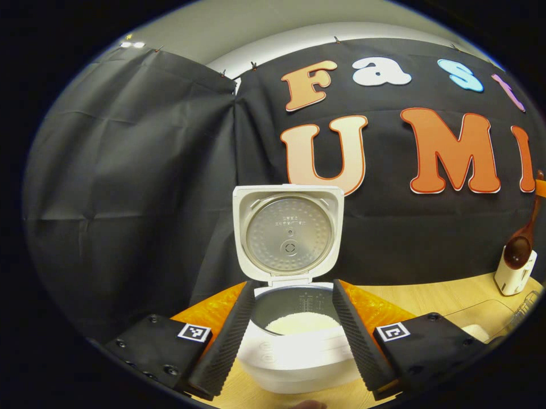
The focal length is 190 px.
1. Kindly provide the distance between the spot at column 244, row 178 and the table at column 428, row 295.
96.1 centimetres.
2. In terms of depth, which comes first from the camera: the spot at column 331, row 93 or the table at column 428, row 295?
The table at column 428, row 295.
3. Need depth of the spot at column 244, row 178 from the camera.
85.1 centimetres.
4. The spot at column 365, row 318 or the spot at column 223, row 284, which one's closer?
The spot at column 365, row 318.
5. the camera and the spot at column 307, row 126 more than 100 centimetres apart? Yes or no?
No.
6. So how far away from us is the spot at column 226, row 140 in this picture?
86.9 centimetres.
